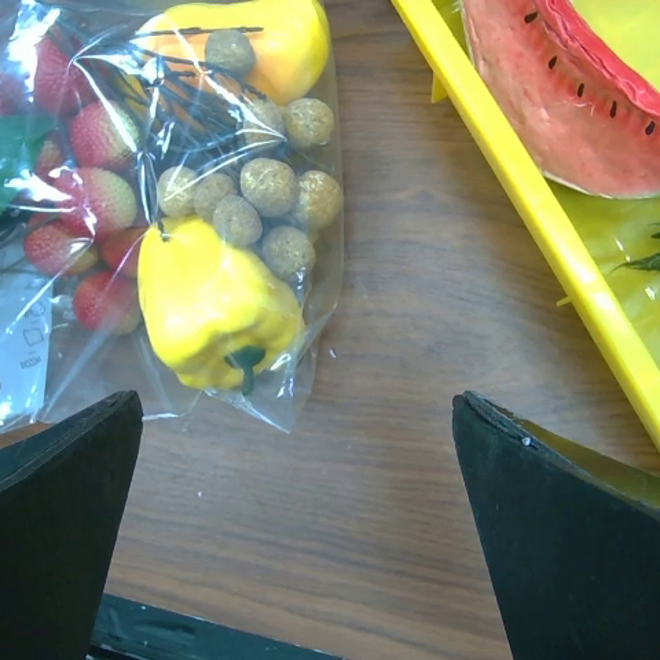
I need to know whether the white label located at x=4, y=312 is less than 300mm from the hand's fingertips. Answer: Yes.
